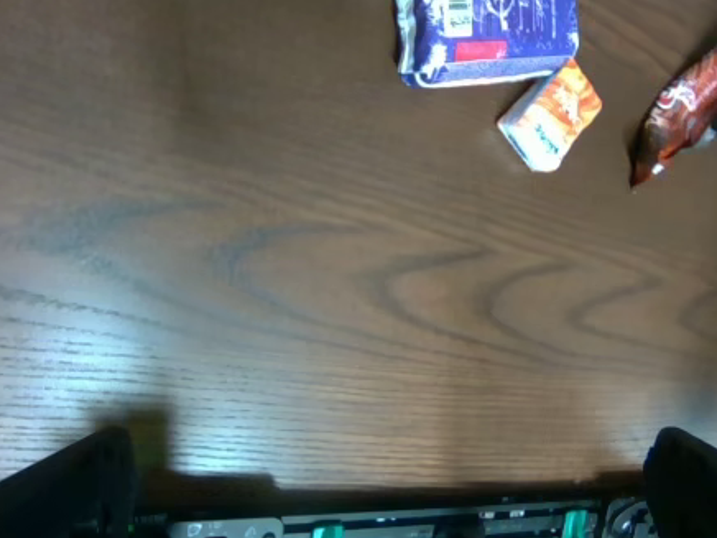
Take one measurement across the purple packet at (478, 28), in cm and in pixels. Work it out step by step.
Physical span ≈ 12.4 cm
Edge pixels: (400, 28), (576, 28)
Span in pixels = 576 - 400 = 176 px
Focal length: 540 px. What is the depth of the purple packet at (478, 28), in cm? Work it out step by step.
Depth = focal length × physical span / span in pixels = 540 × 12.4 / 176 = 38.0 cm
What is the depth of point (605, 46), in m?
0.461
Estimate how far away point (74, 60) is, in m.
0.304
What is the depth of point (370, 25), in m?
0.373
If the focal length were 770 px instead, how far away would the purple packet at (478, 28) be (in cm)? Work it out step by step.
Depth = focal length × physical span / span in pixels = 770 × 12.4 / 176 = 54.2 cm
